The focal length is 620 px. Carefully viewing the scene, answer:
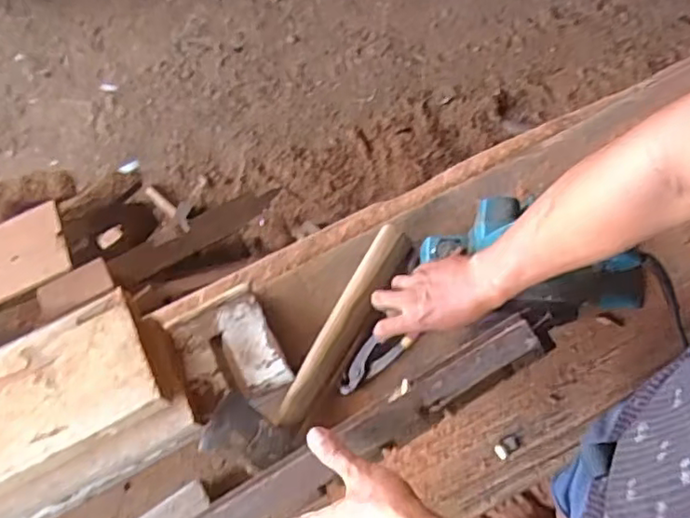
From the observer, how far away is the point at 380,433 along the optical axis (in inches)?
22.93

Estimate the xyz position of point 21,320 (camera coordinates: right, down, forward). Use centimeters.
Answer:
(-52.8, 10.0, 102.1)

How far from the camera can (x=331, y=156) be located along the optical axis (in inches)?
74.31

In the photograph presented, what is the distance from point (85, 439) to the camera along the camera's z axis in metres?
0.651

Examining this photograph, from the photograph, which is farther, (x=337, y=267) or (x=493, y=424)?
(x=337, y=267)

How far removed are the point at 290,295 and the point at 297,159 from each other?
1.110m

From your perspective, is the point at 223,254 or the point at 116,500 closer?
the point at 116,500

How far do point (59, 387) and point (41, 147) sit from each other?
1427mm

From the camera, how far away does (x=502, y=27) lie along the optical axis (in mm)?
2006

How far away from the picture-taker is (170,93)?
2.012m

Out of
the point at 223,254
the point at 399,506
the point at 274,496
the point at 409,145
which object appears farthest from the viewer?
the point at 409,145

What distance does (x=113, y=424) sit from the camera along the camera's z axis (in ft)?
2.152

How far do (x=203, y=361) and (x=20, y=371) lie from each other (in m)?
0.199

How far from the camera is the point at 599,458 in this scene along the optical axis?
46.2 cm

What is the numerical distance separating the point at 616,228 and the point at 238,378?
46.6 cm

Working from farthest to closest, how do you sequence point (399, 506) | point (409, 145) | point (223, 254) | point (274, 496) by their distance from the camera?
point (409, 145) → point (223, 254) → point (274, 496) → point (399, 506)

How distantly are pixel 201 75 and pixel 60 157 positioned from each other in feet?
1.696

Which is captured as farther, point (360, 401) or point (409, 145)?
point (409, 145)

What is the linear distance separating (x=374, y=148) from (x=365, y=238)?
107.5 centimetres

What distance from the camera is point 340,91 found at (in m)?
1.969

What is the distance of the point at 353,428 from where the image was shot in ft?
1.938

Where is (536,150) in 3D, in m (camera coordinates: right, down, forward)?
(0.273, -0.154, 0.889)

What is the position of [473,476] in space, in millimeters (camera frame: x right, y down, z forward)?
(150, 254, 730)
